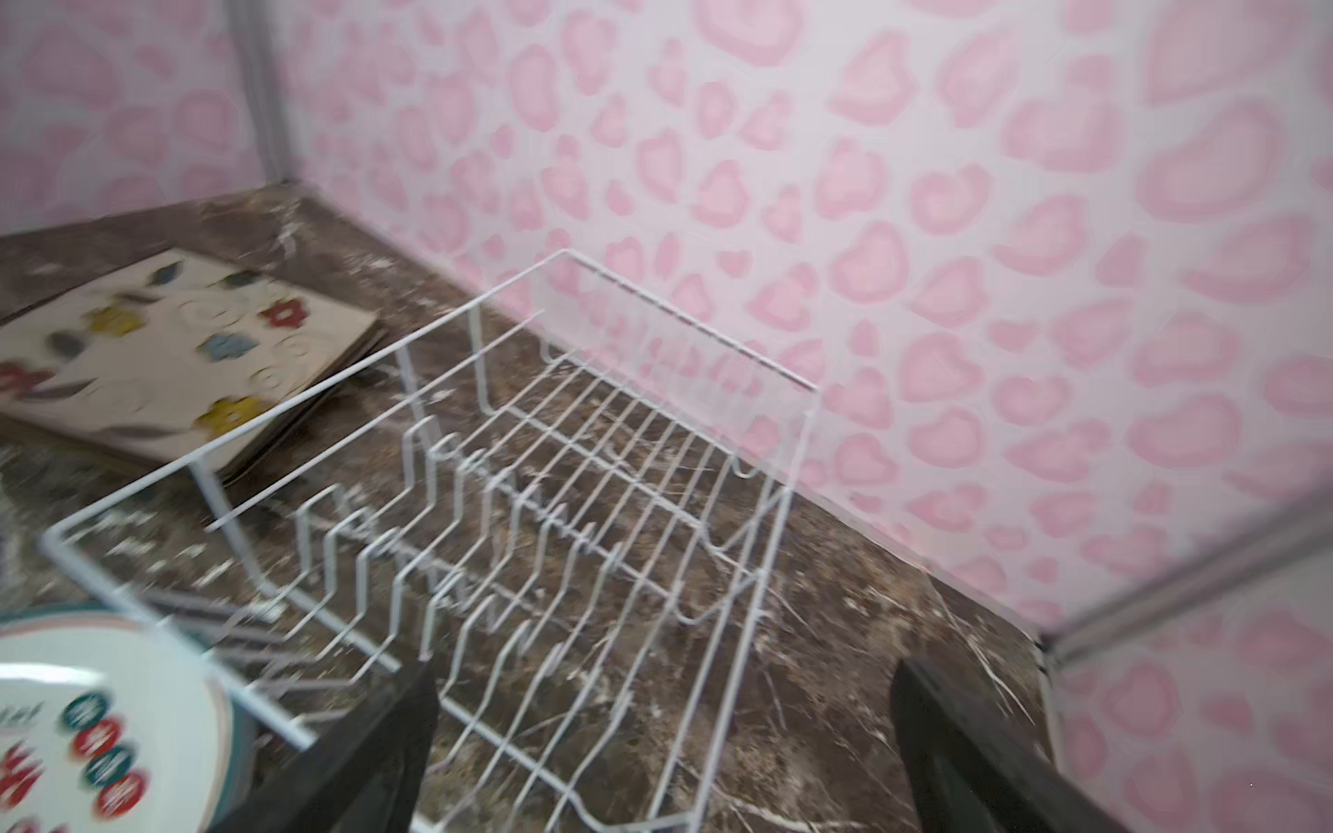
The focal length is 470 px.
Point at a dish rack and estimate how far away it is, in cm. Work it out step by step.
Position in the image: (534, 527)
Endpoints: (367, 690), (604, 266)
Size in pixels = sqrt((604 - 367)**2 + (690 - 266)**2) = 486 px
True size ~ 44.9 cm
Distance from the camera = focal length * true size / size in pixels = 470 * 44.9 / 486 = 43.4 cm
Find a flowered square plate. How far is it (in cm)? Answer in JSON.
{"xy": [182, 342], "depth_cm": 40.0}
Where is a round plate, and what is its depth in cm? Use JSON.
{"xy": [127, 738], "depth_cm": 25.0}
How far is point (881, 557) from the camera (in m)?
0.535
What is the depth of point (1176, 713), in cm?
42.9
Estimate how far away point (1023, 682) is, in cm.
48.0
